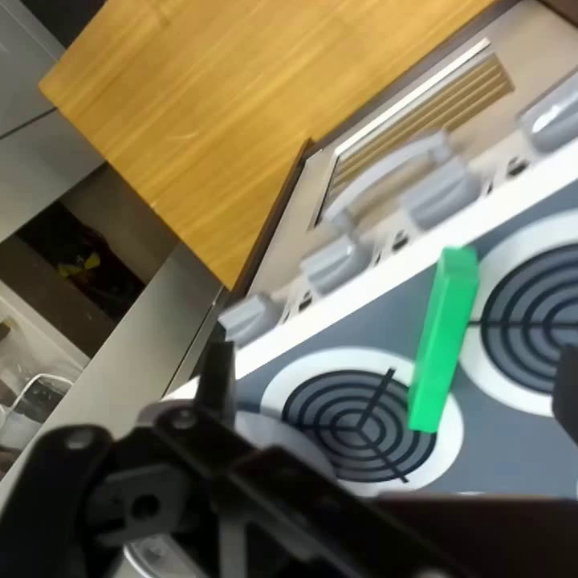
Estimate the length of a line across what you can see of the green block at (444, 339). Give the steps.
True size ≈ 1.9 cm
Edges: (421, 334), (462, 343)
Size in the image = √((462 - 421)² + (343 - 334)²) = 42 px
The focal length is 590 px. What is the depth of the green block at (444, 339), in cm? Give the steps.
Depth = focal length × true size / size in the image = 590 × 1.9 / 42 = 26.7 cm
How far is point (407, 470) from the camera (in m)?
0.36
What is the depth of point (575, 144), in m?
0.24
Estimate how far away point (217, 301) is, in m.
1.07
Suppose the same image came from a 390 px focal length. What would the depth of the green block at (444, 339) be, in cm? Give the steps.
Depth = focal length × true size / size in the image = 390 × 1.9 / 42 = 17.6 cm
